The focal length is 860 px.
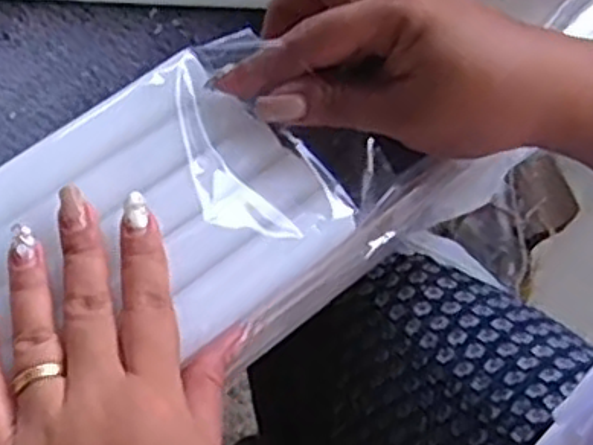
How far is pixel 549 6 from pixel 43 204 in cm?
26.1

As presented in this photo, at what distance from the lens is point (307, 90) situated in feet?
1.127

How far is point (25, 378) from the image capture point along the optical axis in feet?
0.952

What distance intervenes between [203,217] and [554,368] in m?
0.250

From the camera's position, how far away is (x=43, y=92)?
38.2 centimetres

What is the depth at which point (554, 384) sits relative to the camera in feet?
1.594

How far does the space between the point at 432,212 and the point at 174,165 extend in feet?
0.425

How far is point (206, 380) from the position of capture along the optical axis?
0.323 m

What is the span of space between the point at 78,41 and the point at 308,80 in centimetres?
12.4

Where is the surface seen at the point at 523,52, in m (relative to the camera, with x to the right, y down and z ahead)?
(0.083, -0.063, 0.330)

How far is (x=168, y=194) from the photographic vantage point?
34.6 centimetres

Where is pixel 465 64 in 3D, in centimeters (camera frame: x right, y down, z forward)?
(6.1, -5.8, 32.4)

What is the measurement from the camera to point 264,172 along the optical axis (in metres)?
0.353

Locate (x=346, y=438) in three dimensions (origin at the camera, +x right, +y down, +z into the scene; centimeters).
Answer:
(2.9, 12.8, 51.8)

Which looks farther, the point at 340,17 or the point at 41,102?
the point at 41,102

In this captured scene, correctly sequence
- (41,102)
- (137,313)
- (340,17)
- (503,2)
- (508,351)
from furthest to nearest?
(508,351)
(503,2)
(41,102)
(340,17)
(137,313)

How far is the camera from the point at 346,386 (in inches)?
20.65

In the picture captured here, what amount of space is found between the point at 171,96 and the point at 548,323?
28.8 centimetres

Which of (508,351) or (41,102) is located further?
(508,351)

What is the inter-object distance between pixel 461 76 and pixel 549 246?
0.448 m

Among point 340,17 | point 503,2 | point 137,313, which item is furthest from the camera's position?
point 503,2

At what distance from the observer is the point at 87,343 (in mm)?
295
